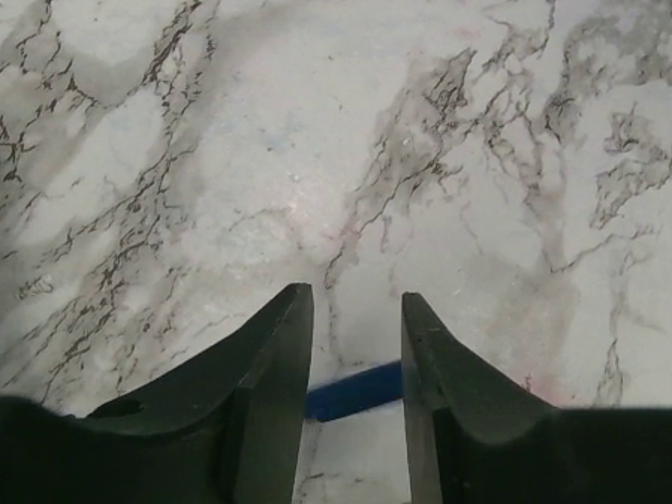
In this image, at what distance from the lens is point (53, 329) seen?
206mm

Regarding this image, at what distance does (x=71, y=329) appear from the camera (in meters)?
0.207

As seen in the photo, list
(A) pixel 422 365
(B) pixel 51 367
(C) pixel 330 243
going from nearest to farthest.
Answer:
(A) pixel 422 365
(B) pixel 51 367
(C) pixel 330 243

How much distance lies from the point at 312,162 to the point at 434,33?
9.2cm

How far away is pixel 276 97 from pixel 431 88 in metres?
0.071

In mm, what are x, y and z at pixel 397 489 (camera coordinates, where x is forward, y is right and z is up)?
(213, 22, -86)

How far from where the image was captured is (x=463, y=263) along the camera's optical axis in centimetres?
24.2

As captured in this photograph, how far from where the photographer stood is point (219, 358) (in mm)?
100

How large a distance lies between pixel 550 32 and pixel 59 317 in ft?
0.834

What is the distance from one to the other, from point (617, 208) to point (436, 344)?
19.8 cm

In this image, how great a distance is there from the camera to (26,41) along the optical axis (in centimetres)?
23.2

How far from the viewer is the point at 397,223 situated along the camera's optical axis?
0.241 m

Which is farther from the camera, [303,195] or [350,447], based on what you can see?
[303,195]

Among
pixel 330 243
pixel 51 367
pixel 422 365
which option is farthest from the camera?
pixel 330 243

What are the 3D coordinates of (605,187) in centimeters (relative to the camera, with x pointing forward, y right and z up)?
(26.5, 12.6, 3.0)

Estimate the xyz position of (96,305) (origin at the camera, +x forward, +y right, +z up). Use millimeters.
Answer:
(211, -84, -19)

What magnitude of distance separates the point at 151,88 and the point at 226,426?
0.195 m

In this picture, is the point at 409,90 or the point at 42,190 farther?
the point at 409,90

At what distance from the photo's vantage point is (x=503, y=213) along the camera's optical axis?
0.251 m

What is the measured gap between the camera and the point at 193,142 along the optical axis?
0.234 m

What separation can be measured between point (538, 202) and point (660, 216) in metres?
0.065

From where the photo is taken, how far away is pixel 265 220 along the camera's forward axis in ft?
0.757

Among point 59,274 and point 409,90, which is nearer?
point 59,274
